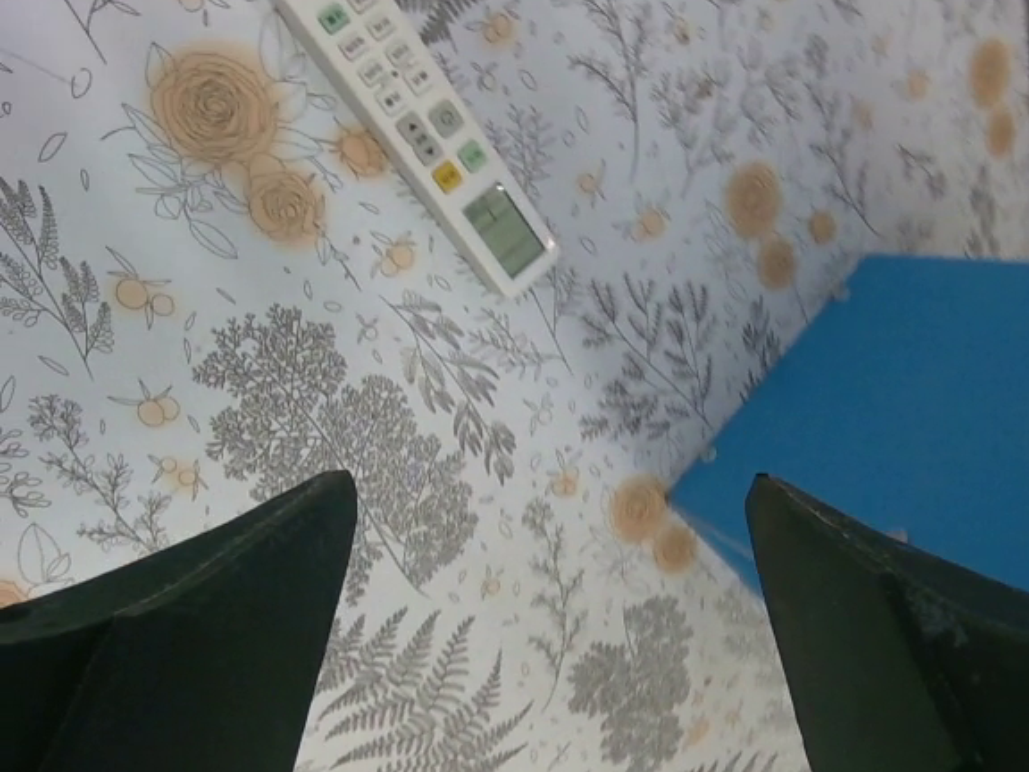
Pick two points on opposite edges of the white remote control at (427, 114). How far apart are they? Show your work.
Actual size ≈ 3.7 cm
Endpoints: (385, 147), (456, 93)
Apparent size = √((456 - 385)² + (147 - 93)²) = 89 px
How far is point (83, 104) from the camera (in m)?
0.248
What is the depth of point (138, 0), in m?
0.249
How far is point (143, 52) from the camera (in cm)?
25.2
